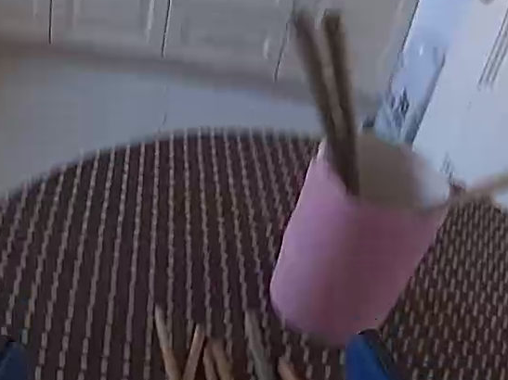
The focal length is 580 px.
1. Hit the pink cup sideways toward the nearest side edge of the frame. Which way is that, right or left?
right
2. Suppose a half-photo thumbnail must include the pink cup. Which half, right or left, should it show?
right
